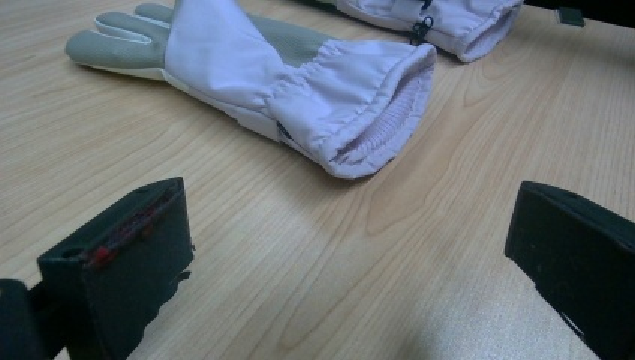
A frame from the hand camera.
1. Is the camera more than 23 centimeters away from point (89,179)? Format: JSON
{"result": false}
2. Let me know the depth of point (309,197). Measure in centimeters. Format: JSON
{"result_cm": 15.8}
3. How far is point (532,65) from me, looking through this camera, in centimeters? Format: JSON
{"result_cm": 25.8}
